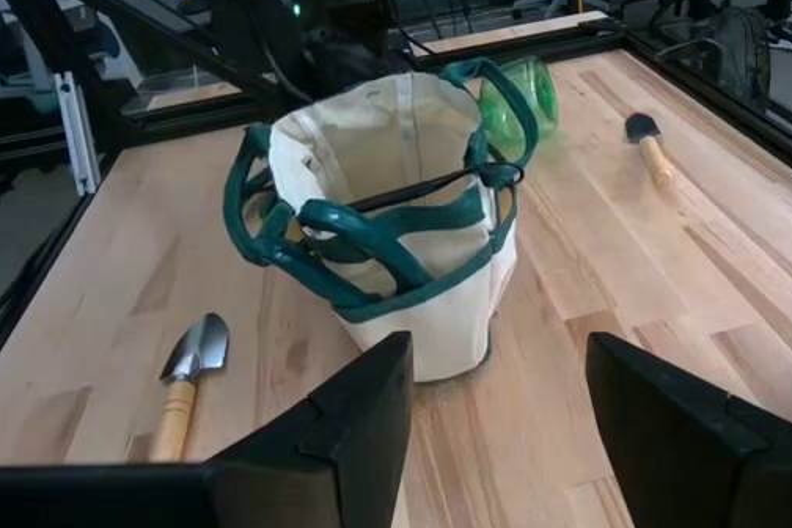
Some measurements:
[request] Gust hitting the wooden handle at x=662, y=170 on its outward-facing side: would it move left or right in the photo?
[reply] left
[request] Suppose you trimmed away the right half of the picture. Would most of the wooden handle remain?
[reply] no
